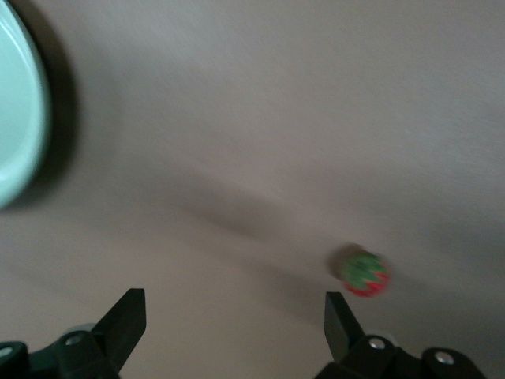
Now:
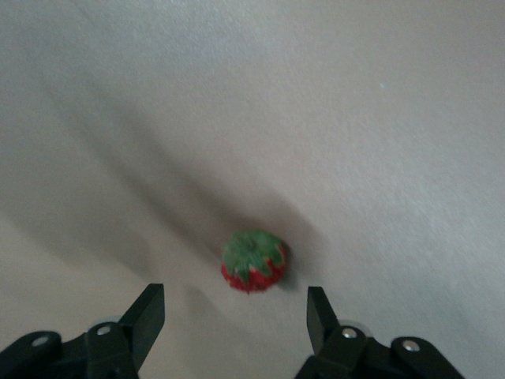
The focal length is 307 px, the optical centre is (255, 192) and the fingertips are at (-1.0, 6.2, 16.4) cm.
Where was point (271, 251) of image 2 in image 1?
[374, 265]
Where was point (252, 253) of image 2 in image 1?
[362, 270]
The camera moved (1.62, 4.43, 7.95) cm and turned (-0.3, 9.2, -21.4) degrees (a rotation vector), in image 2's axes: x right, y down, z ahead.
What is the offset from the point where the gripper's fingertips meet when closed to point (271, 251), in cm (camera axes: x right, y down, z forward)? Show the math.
Match in image 1: (374, 265)
Lens distortion: small
Corrected for the turn = (374, 265) rotated by (0.3, -9.2, 21.4) degrees = (289, 288)
Disparity in y = 288 - 251 = 37 px
Pixels from centre = 288 - 192 = 96 px
Depth = (focal length × move down - pixels from centre × move ahead) / disparity = (307 × 4.43 - 96 × 7.95) / 37 = (1360.01 - 763.2) / 37 = 596.81 / 37 = 16.1 cm
Right of the camera = (x - centre x) × depth / focal length = (271 - 255) × 16.1 / 307 = 0.8 cm
Down from the camera = (y - centre y) × depth / focal length = (251 - 192) × 16.1 / 307 = 3.1 cm
Offset = (right, down, depth) - fingertips = (0.8, 3.1, 16.1) - (-1.0, 6.2, 16.4) = (1.8, -3.1, -0.3) cm
Between the fingers? no
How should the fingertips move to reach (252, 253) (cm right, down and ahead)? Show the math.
Match in image 1: (362, 270)
Lens distortion: small
Corrected for the turn = (362, 270) rotated by (0.3, -9.2, 21.4) degrees = (276, 289)
Disparity in y = 289 - 253 = 36 px
Pixels from centre = 289 - 192 = 97 px
Depth = (focal length × move down - pixels from centre × move ahead) / disparity = (307 × 4.43 - 97 × 7.95) / 36 = (1360.01 - 771.15) / 36 = 588.86 / 36 = 16.4 cm
Right of the camera = (x - centre x) × depth / focal length = (252 - 255) × 16.4 / 307 = -0.2 cm
Down from the camera = (y - centre y) × depth / focal length = (253 - 192) × 16.4 / 307 = 3.3 cm
Offset = (right, down, depth) - fingertips = (-0.2, 3.3, 16.4) - (-1.0, 6.2, 16.4) = (0.8, -2.9, 0.0) cm
Between the fingers? no
